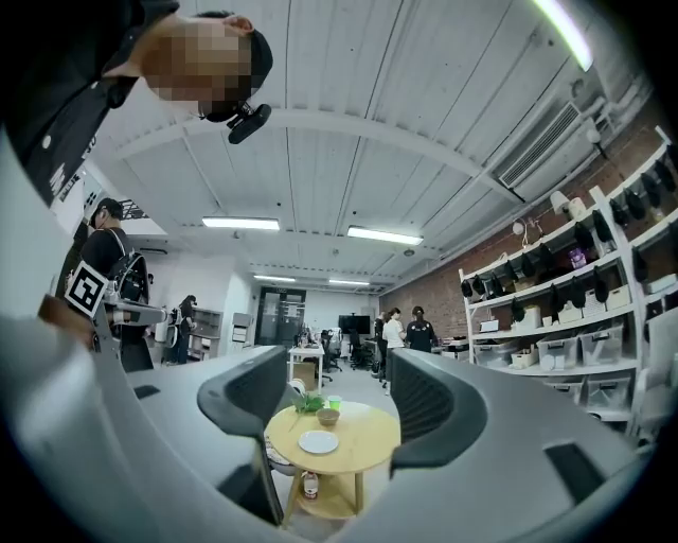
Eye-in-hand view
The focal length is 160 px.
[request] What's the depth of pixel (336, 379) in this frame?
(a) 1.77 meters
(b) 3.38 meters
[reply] b
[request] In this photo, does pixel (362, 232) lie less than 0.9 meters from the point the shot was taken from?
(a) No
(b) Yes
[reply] a
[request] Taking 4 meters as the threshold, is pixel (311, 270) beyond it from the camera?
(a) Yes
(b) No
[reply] a
